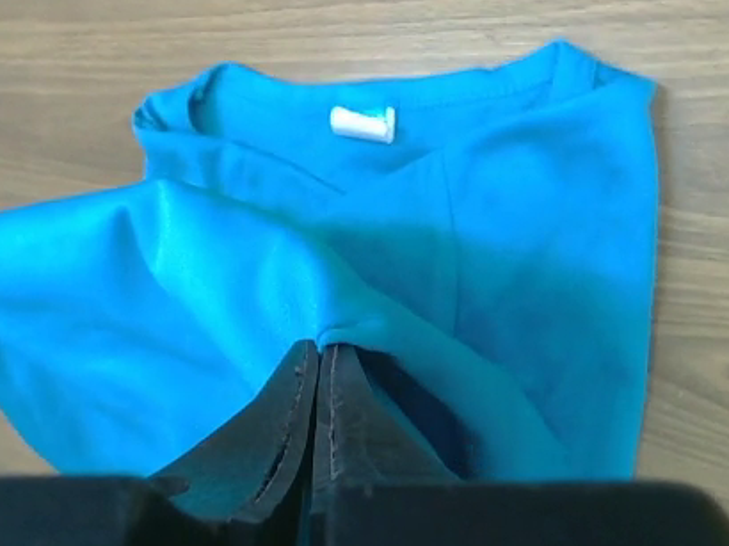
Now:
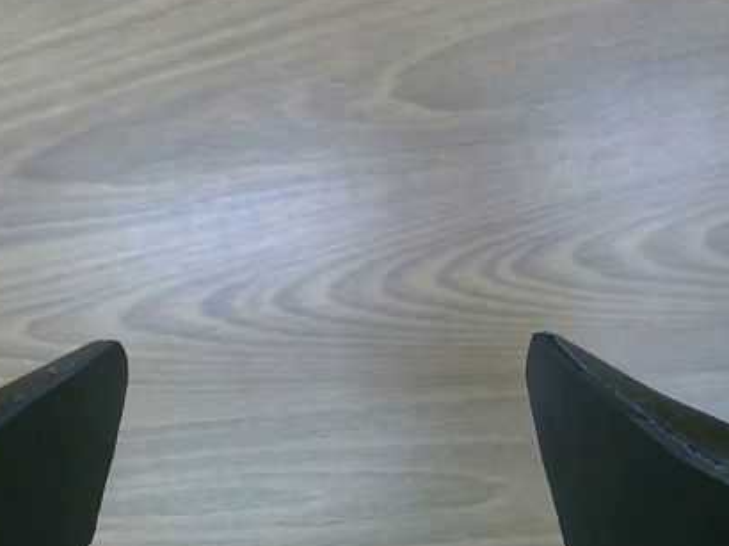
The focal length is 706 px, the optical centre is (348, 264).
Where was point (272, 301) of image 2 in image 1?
out of view
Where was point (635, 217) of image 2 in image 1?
out of view
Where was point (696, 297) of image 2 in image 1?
out of view
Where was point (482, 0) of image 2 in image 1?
out of view
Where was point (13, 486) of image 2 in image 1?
on the gripper
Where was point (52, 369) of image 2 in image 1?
on the gripper
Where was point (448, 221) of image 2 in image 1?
out of view
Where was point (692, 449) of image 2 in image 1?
on the gripper
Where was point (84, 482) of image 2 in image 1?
on the gripper
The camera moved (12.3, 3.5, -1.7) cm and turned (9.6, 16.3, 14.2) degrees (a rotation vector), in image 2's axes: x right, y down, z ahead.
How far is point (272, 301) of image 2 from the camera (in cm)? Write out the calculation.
Same point in image 1: out of view, so can't triangulate
Depth ≈ 26.2 cm
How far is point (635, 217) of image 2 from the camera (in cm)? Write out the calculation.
Same point in image 1: out of view, so can't triangulate
Depth ≈ 23.2 cm
